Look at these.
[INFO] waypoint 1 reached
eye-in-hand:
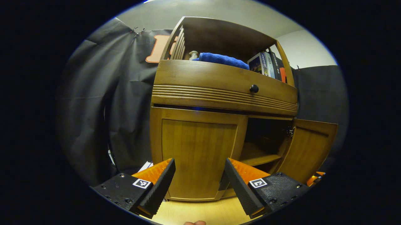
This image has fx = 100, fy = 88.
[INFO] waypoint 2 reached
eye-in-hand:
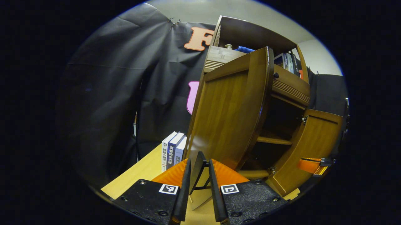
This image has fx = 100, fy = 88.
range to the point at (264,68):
9.3 centimetres
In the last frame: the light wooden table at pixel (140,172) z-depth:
38.1 centimetres
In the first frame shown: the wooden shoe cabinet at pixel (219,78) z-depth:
25.1 centimetres
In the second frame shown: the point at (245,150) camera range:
11.1 centimetres
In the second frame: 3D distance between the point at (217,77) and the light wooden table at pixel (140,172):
60.4 centimetres
